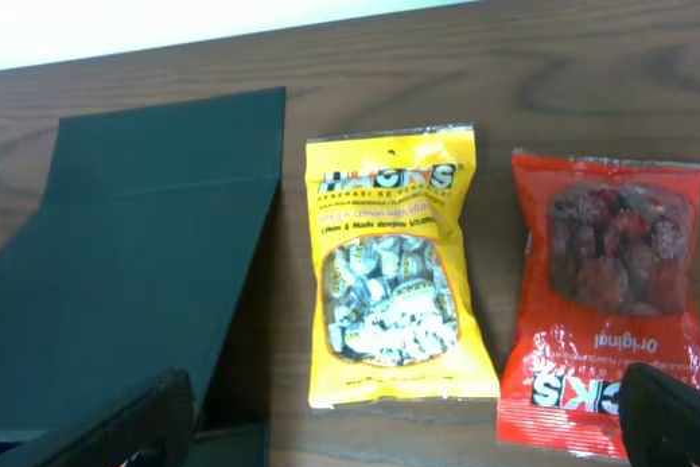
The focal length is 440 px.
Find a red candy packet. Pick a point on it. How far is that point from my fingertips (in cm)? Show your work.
Where the fingertips would meet: at (399, 400), depth ≈ 9.5 cm
Red candy packet: at (609, 316), depth ≈ 22.7 cm
Ahead = object depth − fingertip depth = 22.7 − 9.5 = 13.2 cm
Right of the fingertips ≈ 11.0 cm
Down from the fingertips ≈ 0.5 cm
Distance = √(ahead² + right² + down²) = √(13.2² + 11.0² + 0.5²) = 17.2 cm
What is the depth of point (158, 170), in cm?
33.7
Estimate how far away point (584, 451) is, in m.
0.227
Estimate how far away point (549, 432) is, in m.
0.233
